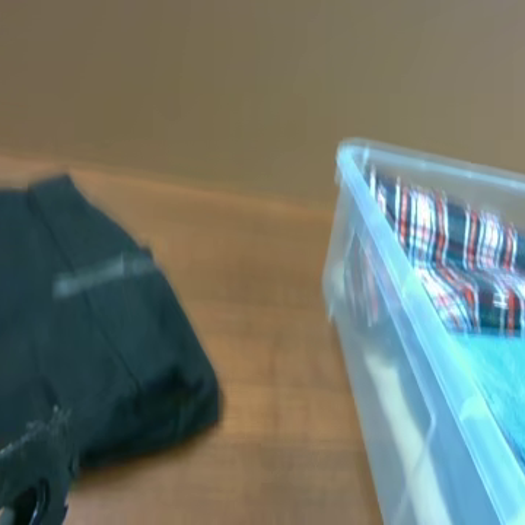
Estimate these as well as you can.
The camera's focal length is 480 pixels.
For the plaid cloth at (509, 289) to be centred across the width of the image, it must move to the left.
To avoid the container at (448, 474), the gripper should sidestep left.
The black garment at (24, 321) is, relative to the gripper in this image, on the left.
